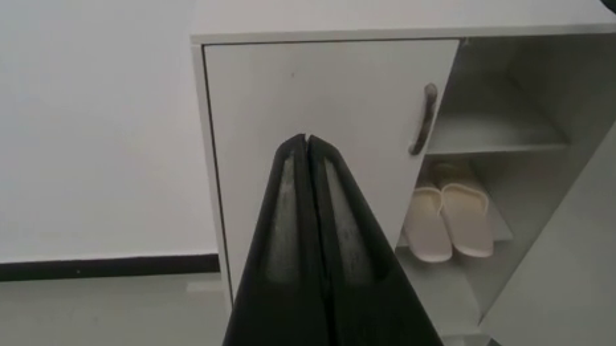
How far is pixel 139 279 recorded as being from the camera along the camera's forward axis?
1.009 metres

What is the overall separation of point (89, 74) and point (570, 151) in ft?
2.335

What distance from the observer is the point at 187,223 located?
3.014ft

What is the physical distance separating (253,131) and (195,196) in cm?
48.0

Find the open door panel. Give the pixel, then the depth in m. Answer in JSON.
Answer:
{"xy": [604, 241], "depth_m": 0.601}

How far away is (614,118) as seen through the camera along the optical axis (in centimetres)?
54.1

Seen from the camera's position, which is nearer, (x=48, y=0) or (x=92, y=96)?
(x=48, y=0)

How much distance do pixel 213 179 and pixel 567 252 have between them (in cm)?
51.3

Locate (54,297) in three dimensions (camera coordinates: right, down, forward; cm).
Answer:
(-58.5, 28.8, 95.9)

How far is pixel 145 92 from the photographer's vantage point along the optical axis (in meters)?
0.695

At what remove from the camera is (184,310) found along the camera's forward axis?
0.968 m

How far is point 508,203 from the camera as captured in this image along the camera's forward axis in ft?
2.524

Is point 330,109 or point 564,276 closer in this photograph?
point 330,109

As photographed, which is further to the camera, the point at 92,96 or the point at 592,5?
the point at 92,96

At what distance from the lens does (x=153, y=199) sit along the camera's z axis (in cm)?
86.0

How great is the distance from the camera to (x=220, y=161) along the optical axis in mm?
447

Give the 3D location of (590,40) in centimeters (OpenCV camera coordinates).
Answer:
(35.3, -16.7, 57.8)

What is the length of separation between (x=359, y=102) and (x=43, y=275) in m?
0.912
